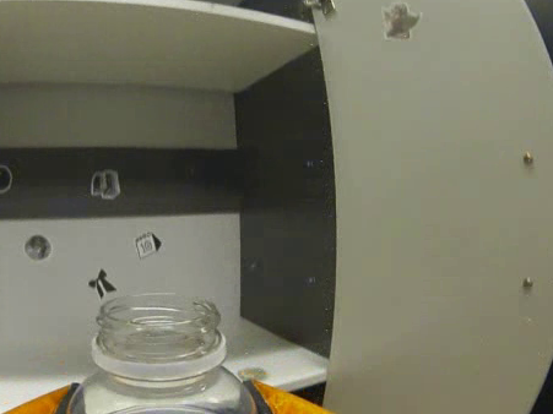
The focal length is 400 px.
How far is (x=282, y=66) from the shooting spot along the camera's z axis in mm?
504

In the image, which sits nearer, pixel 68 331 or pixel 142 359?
pixel 142 359

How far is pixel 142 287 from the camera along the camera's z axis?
53.1cm

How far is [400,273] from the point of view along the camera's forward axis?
1.097 feet

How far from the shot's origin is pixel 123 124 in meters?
0.519

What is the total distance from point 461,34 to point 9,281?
60.3 cm

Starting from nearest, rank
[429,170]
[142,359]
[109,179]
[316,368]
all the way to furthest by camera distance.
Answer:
[142,359] < [429,170] < [316,368] < [109,179]

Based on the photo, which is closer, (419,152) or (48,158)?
(419,152)

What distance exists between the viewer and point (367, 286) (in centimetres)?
36.8

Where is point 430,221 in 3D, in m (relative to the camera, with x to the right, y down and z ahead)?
(0.130, 0.012, 0.310)

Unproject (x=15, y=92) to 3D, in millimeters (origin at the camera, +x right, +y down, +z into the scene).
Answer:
(-350, -189, 432)

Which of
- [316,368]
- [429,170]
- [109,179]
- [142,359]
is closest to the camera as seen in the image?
[142,359]

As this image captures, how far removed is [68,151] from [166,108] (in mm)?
166

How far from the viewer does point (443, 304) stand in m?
0.292

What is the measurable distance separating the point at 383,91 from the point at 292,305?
306mm

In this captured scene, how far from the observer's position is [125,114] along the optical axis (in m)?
0.521

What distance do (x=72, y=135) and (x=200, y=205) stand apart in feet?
0.730

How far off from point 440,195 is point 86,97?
47.2cm

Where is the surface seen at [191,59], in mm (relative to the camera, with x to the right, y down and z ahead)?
(-98, -216, 462)

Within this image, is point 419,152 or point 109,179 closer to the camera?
point 419,152

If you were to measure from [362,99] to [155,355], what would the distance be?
345 millimetres

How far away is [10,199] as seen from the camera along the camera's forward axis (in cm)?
43.0

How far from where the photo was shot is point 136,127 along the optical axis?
53.0 centimetres
